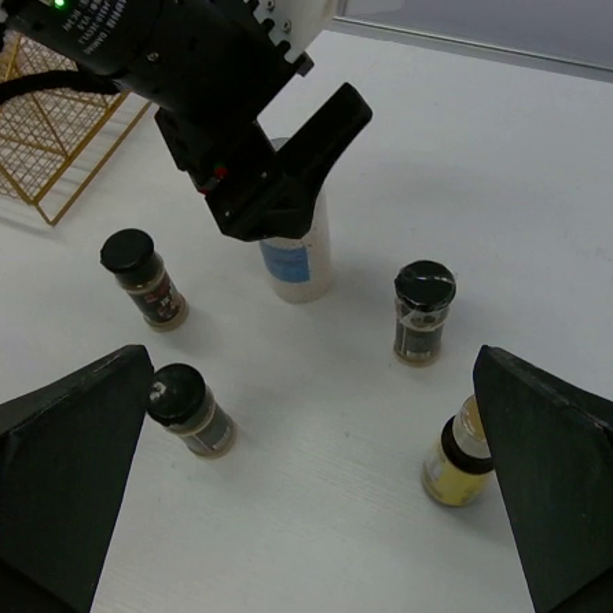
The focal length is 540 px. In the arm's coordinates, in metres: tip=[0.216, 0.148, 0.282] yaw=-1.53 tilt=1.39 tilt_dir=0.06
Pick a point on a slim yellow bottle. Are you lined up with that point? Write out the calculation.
Slim yellow bottle: at (458, 467)
Spot straight below the gripper: (346, 509)
Offset right in the picture ≈ 0.068 m
Offset up in the picture ≈ 0.007 m
Picture right, in the arm's axes = (cos(yaw), sin(yaw)) = (cos(-1.53), sin(-1.53)) = (0.041, -0.999)
Picture up, in the arm's axes = (-sin(yaw), cos(yaw)) = (0.999, 0.041)
Move = offset right × picture right + offset up × picture up = 0.068 × (0.041, -0.999) + 0.007 × (0.999, 0.041) = (0.010, -0.068) m
New position = tip + move = (0.216, 0.148) + (0.010, -0.068) = (0.226, 0.080) m
Distance to move = √(0.010² + (-0.068)²) = 0.069 m
Lined up (within 0.02 m)? 0.069 ≥ 0.02, so no
